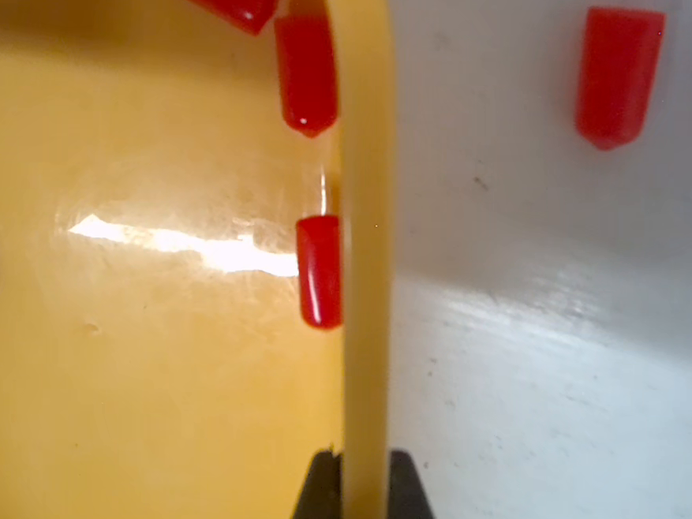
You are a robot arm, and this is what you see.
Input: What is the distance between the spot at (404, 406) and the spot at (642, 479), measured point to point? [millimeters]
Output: About 59 mm apart.
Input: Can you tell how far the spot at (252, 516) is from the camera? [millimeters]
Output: The depth is 170 mm.
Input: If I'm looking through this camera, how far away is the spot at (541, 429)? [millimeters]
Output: Close to 138 mm.
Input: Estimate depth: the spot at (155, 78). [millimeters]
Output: It's 117 mm away.
